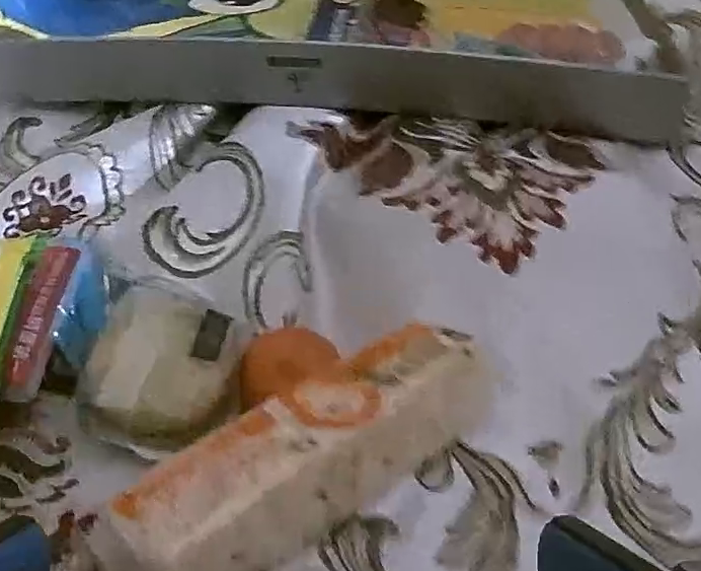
What's the range from the camera to the spot at 566,335? Approximately 27.4cm
For this image, determine the depth of the spot at 512,324. Approximately 27.5cm
From the camera's viewpoint, is the spot at 687,77 closer in than the spot at 133,312? No
I need to know which of the spot at 217,569 and the spot at 645,319 is farther from the camera. The spot at 645,319
